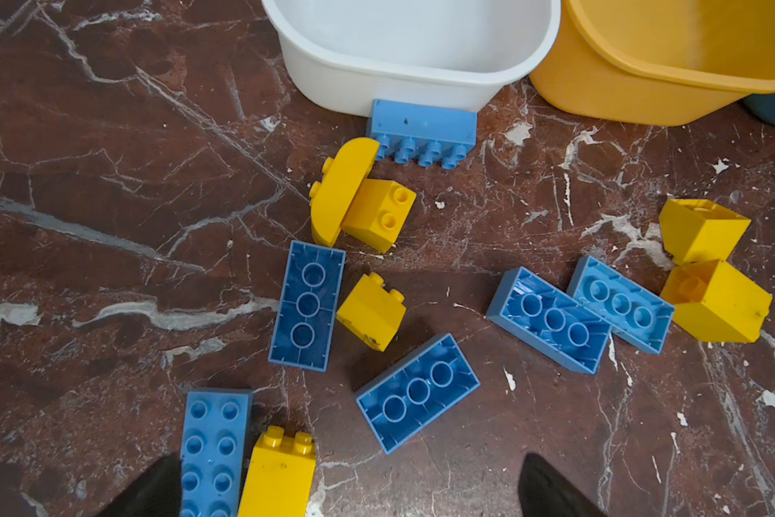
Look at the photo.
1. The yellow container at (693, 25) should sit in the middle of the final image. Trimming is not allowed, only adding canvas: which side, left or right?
Right.
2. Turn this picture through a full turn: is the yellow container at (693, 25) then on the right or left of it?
Right.
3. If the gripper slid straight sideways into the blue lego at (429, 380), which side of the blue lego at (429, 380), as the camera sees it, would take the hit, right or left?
Left.
